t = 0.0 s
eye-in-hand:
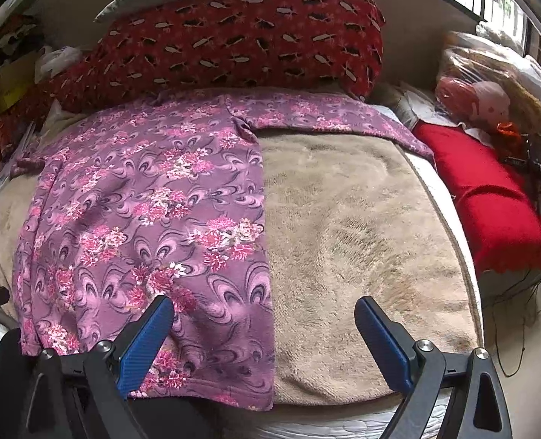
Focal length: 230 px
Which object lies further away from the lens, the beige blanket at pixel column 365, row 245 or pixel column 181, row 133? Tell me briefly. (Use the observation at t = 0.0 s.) It would be pixel column 181, row 133.
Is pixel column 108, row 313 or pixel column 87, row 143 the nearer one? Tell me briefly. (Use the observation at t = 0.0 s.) That would be pixel column 108, row 313.
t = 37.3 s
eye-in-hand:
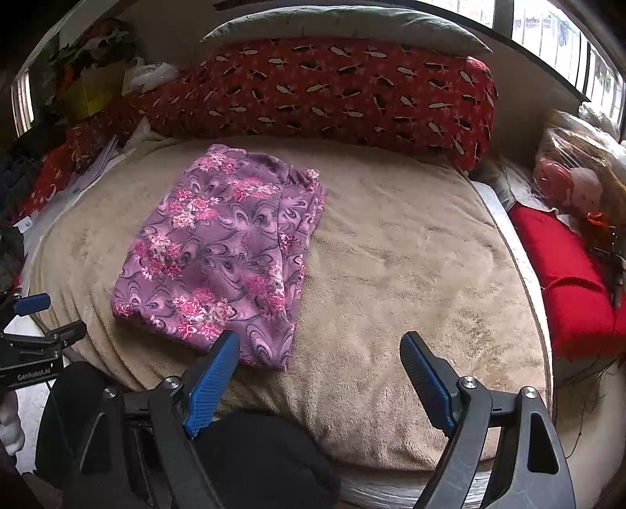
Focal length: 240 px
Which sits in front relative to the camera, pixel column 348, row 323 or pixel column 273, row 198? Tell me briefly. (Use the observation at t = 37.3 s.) Pixel column 348, row 323 is closer to the camera.
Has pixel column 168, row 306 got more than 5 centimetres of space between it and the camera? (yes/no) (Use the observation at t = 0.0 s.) yes
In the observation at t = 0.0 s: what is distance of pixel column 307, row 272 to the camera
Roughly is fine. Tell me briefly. Roughly 19 centimetres from the viewpoint.
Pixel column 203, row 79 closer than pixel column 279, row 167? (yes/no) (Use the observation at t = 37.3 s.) no
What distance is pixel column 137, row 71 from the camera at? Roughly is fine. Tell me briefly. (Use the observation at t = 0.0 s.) I'd estimate 47 centimetres.
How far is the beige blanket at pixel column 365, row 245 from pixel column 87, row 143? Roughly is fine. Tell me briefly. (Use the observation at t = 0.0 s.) Looks like 46 centimetres.
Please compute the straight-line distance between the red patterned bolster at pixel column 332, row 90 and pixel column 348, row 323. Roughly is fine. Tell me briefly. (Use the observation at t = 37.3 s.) About 52 centimetres apart.
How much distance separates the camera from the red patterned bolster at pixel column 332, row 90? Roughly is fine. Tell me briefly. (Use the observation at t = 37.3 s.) Close to 46 centimetres.
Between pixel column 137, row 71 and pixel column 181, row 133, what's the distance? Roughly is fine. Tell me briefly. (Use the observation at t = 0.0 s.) It comes to 40 centimetres.
